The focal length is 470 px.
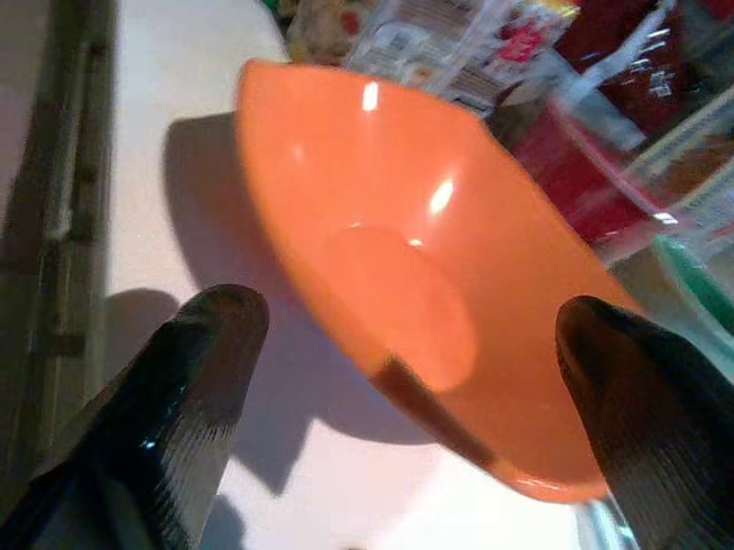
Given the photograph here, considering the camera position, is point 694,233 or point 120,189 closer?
point 120,189

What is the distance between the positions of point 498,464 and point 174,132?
18.7 cm

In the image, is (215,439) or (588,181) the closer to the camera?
(215,439)

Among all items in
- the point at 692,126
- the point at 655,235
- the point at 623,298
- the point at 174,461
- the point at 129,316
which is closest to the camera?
the point at 174,461

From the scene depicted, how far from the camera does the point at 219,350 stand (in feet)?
0.24

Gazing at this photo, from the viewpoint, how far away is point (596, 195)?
0.28 metres

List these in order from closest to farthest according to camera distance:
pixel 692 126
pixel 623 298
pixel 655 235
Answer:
pixel 623 298 → pixel 655 235 → pixel 692 126

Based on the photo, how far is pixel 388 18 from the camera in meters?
0.25

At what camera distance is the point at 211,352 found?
71 millimetres

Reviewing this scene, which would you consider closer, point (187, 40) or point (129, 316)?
point (129, 316)

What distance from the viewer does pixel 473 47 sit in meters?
0.28

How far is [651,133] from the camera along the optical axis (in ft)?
1.25

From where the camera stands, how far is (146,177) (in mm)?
184

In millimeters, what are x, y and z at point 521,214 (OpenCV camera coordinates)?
(80, -32, 250)

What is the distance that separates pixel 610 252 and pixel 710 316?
0.271ft

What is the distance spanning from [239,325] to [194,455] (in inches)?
0.94

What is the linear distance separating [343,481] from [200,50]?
0.766ft

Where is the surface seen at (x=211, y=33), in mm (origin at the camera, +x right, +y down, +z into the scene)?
(-94, -142, 274)

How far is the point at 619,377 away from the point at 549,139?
0.25 metres

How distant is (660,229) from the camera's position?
0.922ft

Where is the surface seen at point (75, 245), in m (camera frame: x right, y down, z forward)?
(-0.105, -0.010, 0.165)

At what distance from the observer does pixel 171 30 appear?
0.25m

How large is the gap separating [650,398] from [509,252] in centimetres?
18.0
